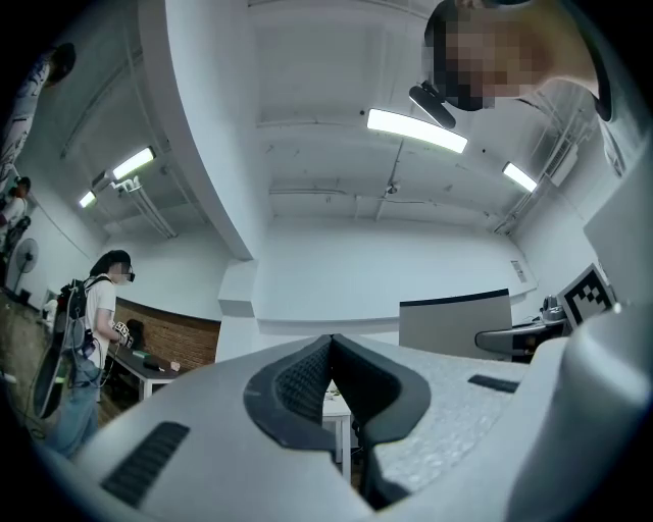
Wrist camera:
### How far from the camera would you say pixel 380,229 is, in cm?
I'd estimate 234.8 cm.

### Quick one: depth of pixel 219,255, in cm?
It's about 204.7 cm away.

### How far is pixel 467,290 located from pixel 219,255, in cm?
Straight line: 371.6 cm.

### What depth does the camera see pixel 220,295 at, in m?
1.486 m from the camera.

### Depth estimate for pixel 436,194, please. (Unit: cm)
228.4 cm.

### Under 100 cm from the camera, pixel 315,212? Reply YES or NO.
NO

